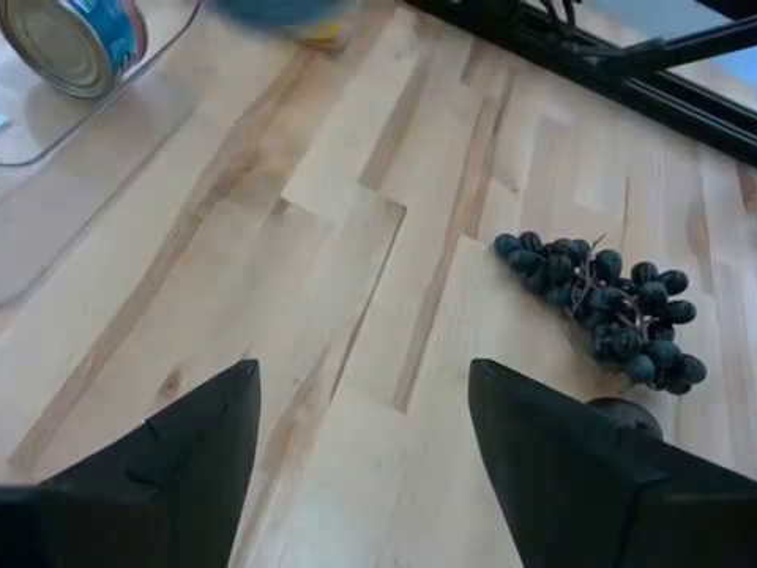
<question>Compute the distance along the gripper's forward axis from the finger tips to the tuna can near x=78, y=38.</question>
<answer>25.0 cm</answer>
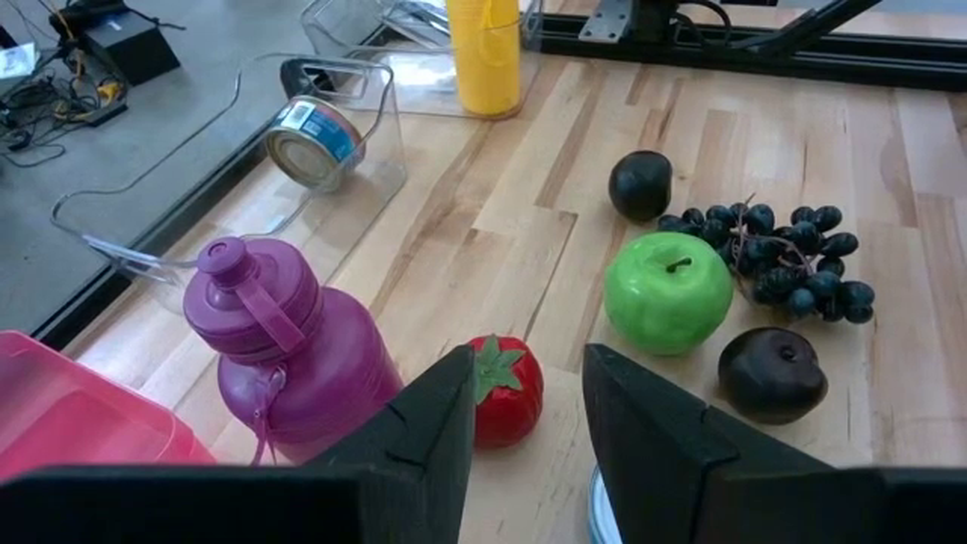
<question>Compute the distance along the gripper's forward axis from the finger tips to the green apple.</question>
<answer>18.5 cm</answer>
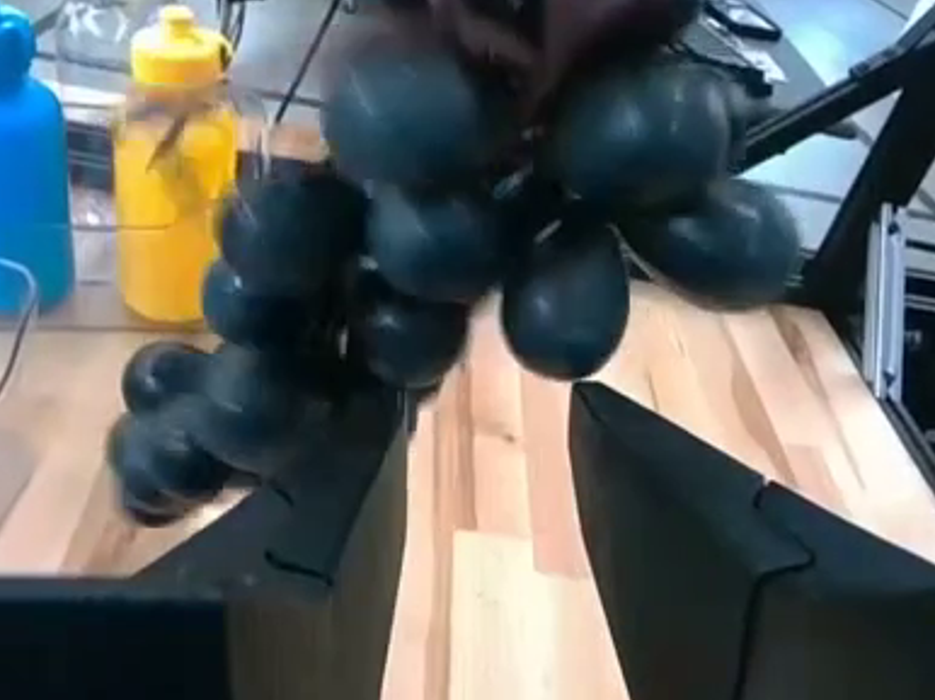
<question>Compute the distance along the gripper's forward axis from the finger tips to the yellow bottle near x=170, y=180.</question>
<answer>34.7 cm</answer>
